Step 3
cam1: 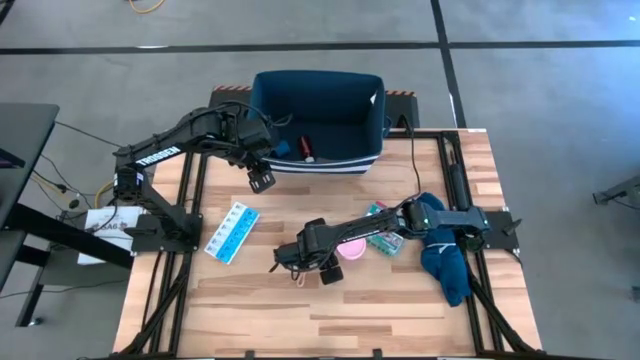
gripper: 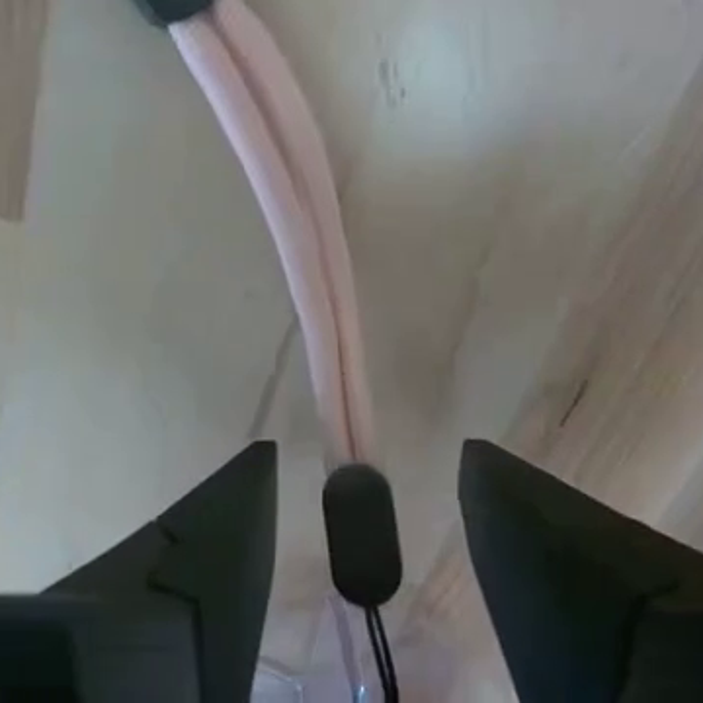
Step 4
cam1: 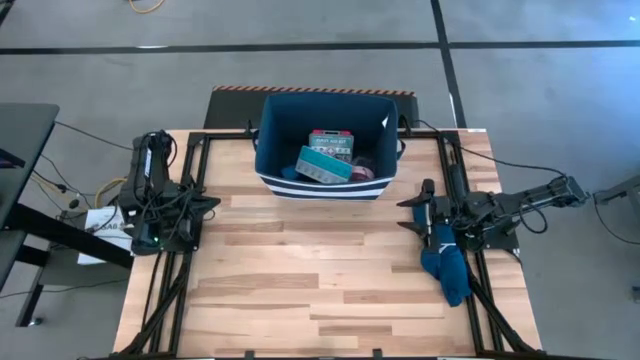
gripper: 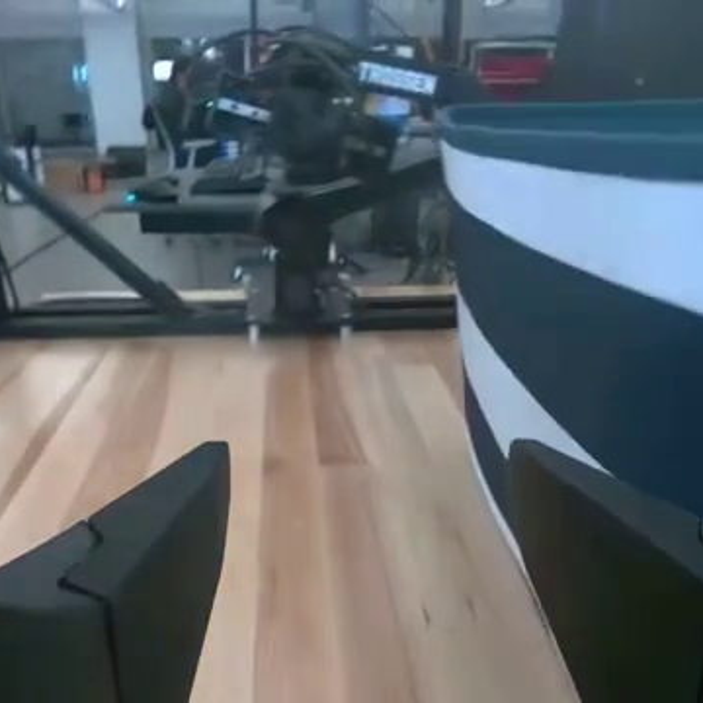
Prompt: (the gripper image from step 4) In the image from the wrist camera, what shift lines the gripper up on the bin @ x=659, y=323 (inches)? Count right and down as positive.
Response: (+3.2, -0.2)

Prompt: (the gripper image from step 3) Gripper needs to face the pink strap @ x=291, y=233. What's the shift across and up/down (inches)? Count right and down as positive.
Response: (-0.5, -1.6)

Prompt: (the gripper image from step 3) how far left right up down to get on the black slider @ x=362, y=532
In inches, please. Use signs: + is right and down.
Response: (-0.1, +0.3)

